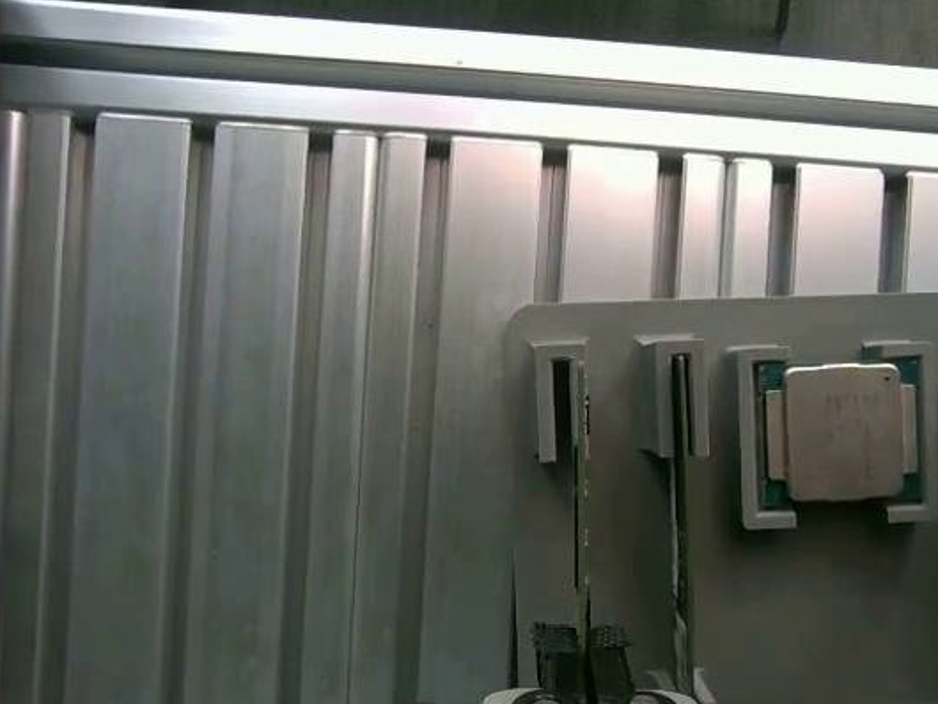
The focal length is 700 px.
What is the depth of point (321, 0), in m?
1.065
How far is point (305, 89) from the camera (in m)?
0.236
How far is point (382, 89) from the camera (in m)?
0.239
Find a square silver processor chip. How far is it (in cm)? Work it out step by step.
Position in the image: (841, 405)
Endpoints: (841, 364), (846, 500)
Size in the image = √((846 − 841)² + (500 − 364)²) = 136 px
True size ≈ 4.3 cm
Distance = focal length × true size ÷ size in the image = 700 × 4.3 ÷ 136 = 22.1 cm
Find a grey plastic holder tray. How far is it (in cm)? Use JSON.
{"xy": [841, 612], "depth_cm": 23.5}
